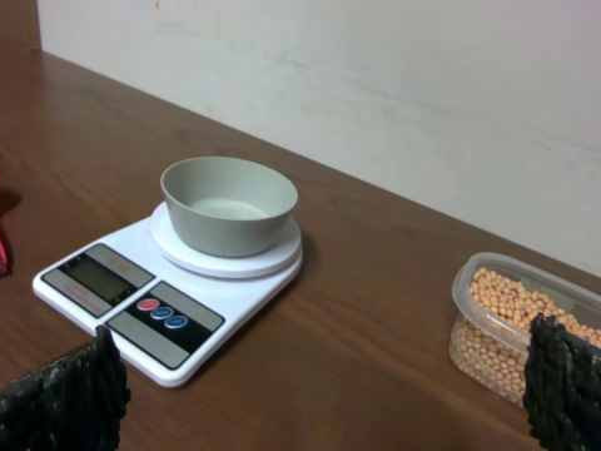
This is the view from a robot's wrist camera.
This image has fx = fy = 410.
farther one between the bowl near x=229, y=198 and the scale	The bowl
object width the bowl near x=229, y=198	0.109 metres
